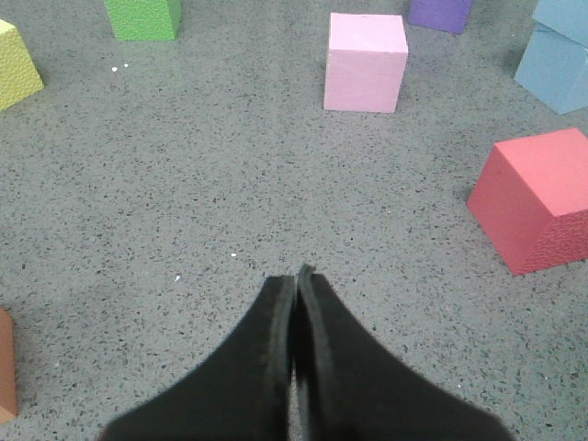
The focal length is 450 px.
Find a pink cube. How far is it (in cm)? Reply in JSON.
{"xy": [368, 50], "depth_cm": 35.6}
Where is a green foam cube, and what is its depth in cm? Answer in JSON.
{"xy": [150, 20], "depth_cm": 45.8}
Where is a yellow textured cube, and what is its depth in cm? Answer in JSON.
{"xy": [21, 82], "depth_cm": 39.5}
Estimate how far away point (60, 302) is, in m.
0.272
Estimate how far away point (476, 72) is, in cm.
44.1
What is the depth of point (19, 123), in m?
0.382
